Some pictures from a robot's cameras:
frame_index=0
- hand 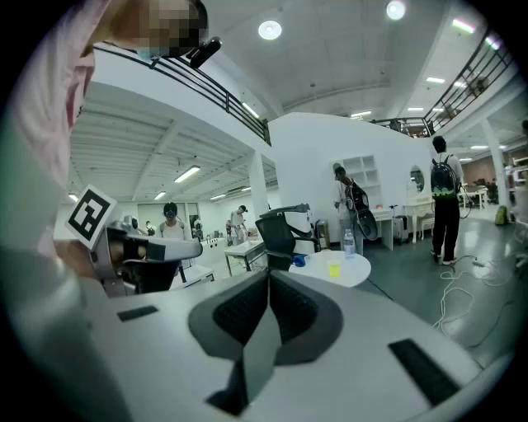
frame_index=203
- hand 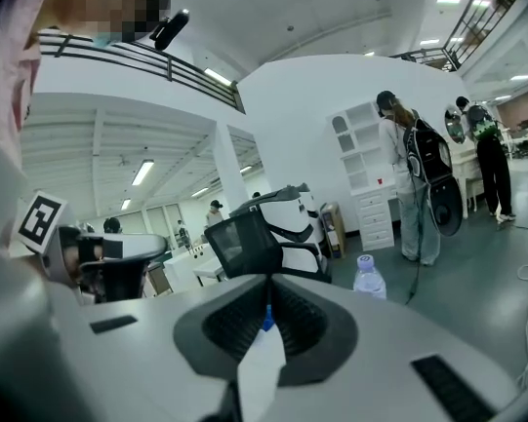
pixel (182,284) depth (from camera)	304 centimeters.
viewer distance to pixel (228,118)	205 centimeters.
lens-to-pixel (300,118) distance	206 centimeters.
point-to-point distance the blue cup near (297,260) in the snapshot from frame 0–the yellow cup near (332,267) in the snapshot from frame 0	29 centimeters.
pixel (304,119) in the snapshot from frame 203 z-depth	203 centimeters.
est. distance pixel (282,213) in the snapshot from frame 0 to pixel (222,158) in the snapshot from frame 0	226 centimeters.
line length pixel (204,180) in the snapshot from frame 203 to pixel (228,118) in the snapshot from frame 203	351 centimeters.
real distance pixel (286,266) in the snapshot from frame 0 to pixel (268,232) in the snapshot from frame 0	43 centimeters.
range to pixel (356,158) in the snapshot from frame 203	170 centimeters.
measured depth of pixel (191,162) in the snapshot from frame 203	308 centimeters.
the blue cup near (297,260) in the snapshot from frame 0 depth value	81 centimeters.
